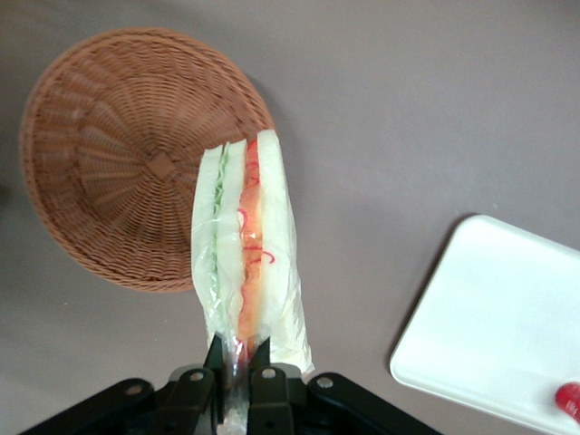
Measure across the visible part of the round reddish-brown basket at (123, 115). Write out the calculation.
Actual size ≈ 28.3 cm
Edge pixels: (77, 259), (188, 37)
Size in pixels = √((188 − 77)² + (259 − 37)²) = 248 px
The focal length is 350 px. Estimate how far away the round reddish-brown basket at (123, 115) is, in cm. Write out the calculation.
Depth = focal length × actual size / size in pixels = 350 × 28.3 / 248 = 39.9 cm
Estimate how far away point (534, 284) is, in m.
0.480
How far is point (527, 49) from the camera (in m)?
0.416
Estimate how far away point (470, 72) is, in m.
0.421
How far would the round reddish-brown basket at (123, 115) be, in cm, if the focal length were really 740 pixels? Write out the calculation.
Depth = focal length × actual size / size in pixels = 740 × 28.3 / 248 = 84.4 cm
